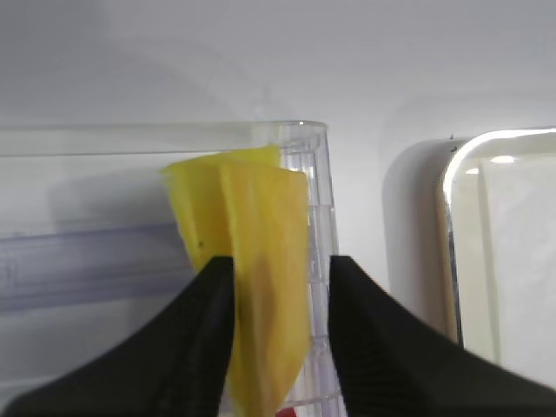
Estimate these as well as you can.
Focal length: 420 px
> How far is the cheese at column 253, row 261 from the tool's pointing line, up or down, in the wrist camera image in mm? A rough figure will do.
Up 2 mm.
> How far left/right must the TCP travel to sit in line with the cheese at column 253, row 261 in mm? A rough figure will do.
Left 9 mm.
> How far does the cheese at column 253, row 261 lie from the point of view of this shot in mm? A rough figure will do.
130 mm.
